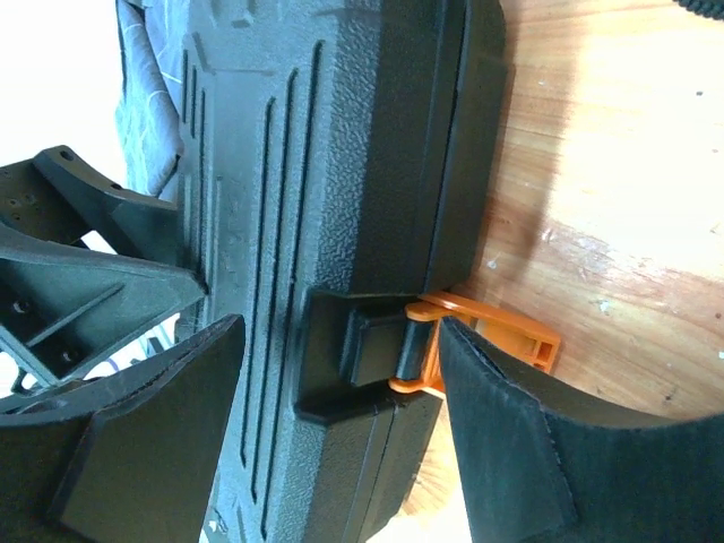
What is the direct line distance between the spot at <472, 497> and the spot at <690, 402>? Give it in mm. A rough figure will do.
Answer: 62 mm
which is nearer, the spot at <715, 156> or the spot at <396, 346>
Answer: the spot at <715, 156>
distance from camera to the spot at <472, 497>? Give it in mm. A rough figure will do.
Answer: 107 mm
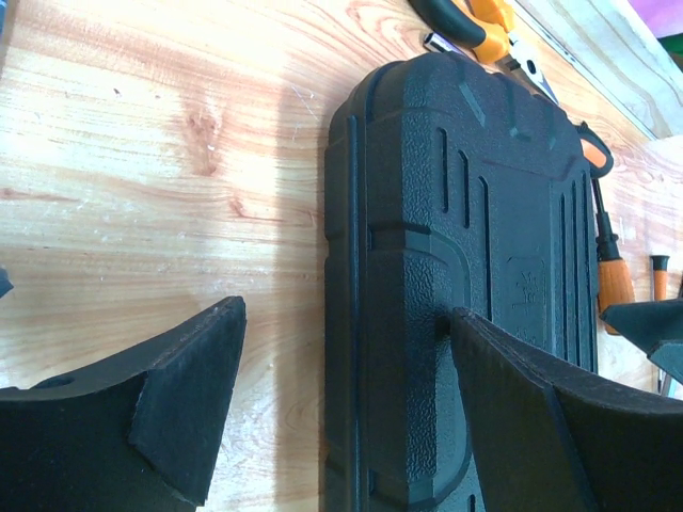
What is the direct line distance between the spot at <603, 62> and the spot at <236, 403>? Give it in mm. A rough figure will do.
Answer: 389 mm
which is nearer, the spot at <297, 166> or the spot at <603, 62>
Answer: the spot at <297, 166>
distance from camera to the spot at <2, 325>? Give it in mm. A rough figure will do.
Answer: 129 mm
